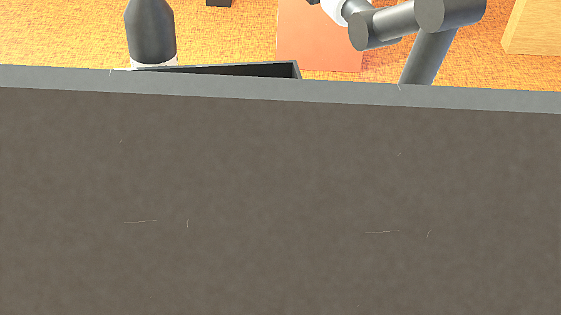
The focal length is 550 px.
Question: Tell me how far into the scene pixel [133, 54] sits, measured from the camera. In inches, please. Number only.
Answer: 39.4

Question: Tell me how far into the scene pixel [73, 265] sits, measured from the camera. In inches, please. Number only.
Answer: 15.1

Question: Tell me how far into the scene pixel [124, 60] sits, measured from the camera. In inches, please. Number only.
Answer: 94.1

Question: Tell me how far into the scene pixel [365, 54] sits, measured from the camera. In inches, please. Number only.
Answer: 99.5

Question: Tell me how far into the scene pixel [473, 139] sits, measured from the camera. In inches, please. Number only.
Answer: 11.8

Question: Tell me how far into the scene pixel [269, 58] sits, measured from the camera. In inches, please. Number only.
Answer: 97.0

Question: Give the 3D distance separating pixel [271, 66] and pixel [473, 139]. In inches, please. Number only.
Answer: 28.9

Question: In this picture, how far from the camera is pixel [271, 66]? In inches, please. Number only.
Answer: 39.6

